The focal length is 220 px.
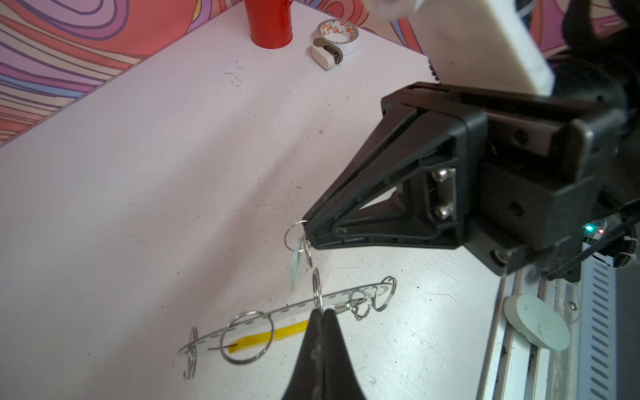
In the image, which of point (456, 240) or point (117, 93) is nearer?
point (456, 240)

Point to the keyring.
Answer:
[272,330]

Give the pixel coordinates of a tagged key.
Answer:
(296, 264)

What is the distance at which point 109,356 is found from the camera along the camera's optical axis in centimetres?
23.4

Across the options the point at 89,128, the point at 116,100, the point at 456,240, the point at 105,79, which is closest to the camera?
the point at 456,240

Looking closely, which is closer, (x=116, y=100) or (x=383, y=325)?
(x=383, y=325)

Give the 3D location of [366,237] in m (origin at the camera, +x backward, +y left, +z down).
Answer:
(-0.121, -0.024, 0.021)

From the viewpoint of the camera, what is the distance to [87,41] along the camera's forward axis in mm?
394

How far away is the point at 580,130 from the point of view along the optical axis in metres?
0.067

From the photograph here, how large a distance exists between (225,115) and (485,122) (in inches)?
15.68

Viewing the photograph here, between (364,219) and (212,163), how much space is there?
30.0 cm

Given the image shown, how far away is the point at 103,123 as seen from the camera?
0.370m

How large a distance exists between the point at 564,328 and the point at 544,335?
28 millimetres

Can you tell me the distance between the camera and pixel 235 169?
0.344 meters

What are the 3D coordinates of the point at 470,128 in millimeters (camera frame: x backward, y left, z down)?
(-87, -58, -25)

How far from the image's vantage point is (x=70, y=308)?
251mm

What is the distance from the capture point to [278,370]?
0.777 ft

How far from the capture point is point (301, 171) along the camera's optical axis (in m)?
0.350

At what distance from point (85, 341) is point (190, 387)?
124 millimetres
